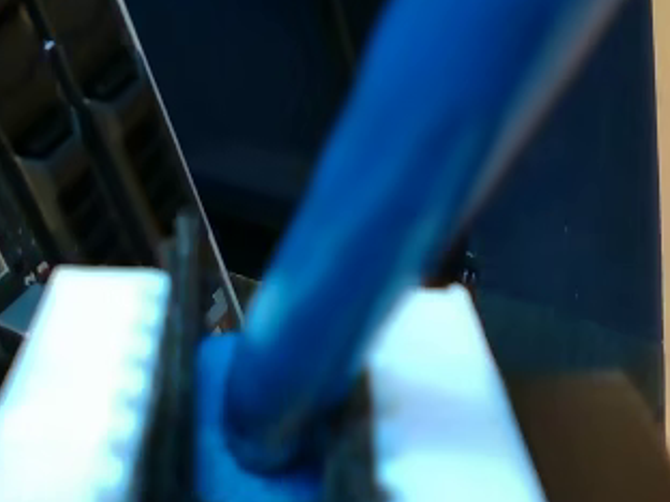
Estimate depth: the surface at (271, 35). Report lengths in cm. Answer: Approximately 55.6 centimetres.
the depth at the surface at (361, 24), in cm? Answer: About 50.4 centimetres from the camera.
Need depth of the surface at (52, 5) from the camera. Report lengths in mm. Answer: It's 361 millimetres away.
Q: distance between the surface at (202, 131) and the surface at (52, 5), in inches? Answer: It's about 11.5 inches.
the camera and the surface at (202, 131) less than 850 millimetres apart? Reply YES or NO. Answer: YES
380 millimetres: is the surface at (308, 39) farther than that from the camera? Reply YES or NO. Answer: YES
